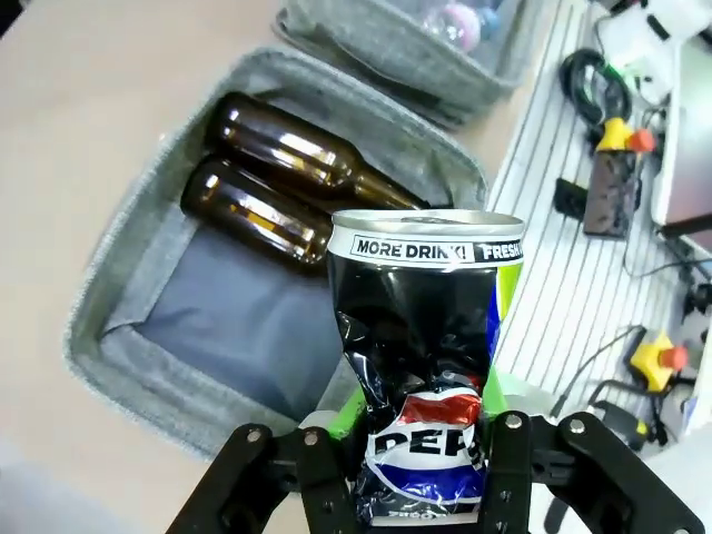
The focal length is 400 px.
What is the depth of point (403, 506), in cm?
9.0
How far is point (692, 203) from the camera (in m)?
0.55
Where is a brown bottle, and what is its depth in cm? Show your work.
Pixel: (327, 167)
Edge pixels: (304, 191), (333, 134)
Apparent span = √((333 - 304)² + (191 - 134)²) = 64 px
Physical span ≈ 4.9 cm
Depth = focal length · physical span / apparent span = 400 · 4.9 / 64 = 30.6 cm
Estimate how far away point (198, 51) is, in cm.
33.3
